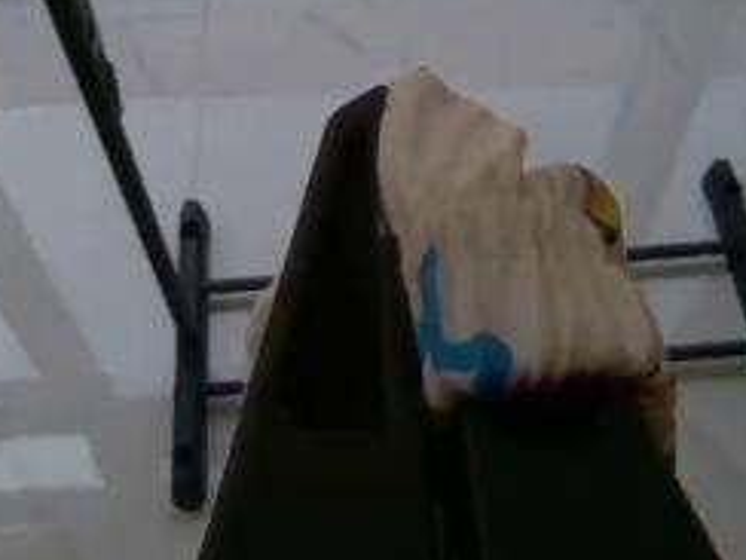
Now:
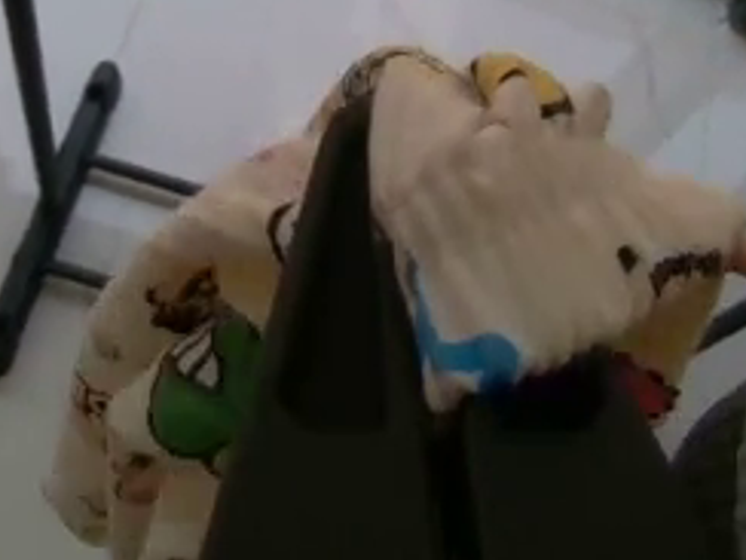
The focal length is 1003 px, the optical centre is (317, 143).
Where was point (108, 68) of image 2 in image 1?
[192, 206]
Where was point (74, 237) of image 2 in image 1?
[216, 358]
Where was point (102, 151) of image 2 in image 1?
[212, 277]
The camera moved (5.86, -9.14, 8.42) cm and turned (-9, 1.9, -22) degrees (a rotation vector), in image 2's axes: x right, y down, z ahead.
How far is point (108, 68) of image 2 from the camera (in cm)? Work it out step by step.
In image 1: (192, 206)
Lens distortion: small
Corrected for the turn = (192, 206) rotated by (9, -1.9, 22) degrees = (173, -7)
Parallax in y = -7 − 68 = -75 px
Pixels from centre = -7 − 143 = -150 px
Depth = (focal length × move down − pixels from centre × move ahead) ÷ parallax = (1003 × (-9.14) − (-150) × 8.42) ÷ (-75) = (-9167.42 − (-1263)) ÷ (-75) = -7904.42 ÷ (-75) = 105.4 cm
